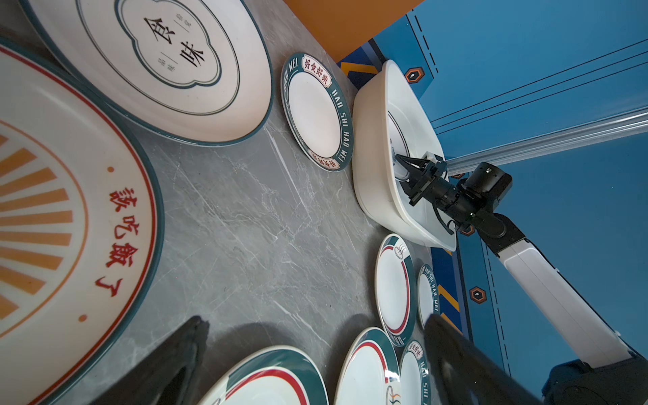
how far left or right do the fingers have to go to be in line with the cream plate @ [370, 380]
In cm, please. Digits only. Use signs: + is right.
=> +9.1
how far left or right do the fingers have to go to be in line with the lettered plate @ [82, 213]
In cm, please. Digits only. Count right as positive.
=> -15.3
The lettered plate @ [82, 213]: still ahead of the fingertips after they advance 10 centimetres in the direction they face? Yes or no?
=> no
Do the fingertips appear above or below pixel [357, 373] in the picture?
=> above
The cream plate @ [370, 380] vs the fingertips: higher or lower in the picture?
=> lower
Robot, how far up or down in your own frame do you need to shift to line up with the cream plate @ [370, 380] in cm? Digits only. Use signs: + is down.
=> +32.8
